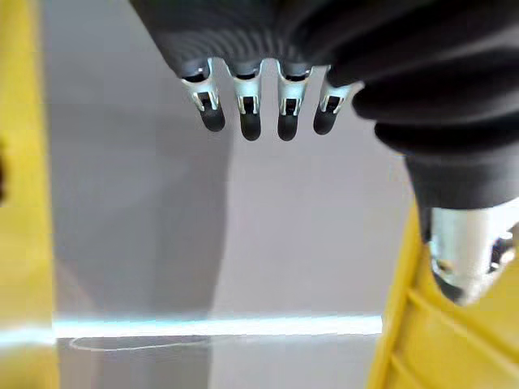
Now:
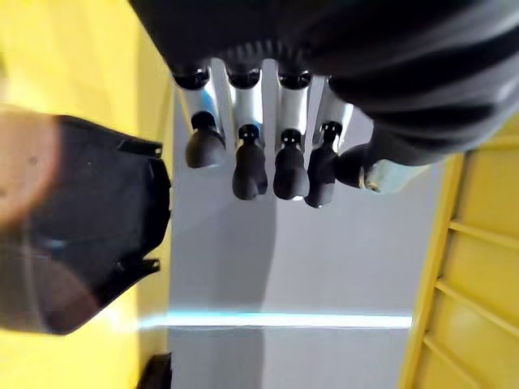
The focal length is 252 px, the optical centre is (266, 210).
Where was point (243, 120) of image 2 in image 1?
moved
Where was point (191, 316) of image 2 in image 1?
[120, 327]
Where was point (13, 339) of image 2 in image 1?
out of view
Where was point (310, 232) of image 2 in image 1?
[267, 223]
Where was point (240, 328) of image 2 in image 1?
[183, 337]
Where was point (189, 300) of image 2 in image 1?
[116, 308]
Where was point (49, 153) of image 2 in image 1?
out of view
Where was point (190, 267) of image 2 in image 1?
[117, 268]
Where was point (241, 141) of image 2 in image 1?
moved
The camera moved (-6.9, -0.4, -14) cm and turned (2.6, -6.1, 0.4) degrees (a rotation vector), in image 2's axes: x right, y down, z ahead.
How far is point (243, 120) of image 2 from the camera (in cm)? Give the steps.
In image 1: it moved, so can't triangulate
Estimated depth ≈ 13.5 cm
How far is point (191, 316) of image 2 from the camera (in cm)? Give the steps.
In image 1: (120, 327)
Lens distortion: small
With the camera's turn undone = (120, 327) rotated by (-2.6, 6.1, -0.4) degrees = (152, 335)
Disparity in x = 152 - 191 = -39 px
Pixels from centre = 152 - 266 = -114 px
Depth = (focal length · move right - pixels from centre · move ahead) / disparity = (252 · (-6.9) - (-114) · (-14)) / (-39) = (-1738.8 - 1596) / (-39) = -3334.8 / (-39) = 85.5 cm
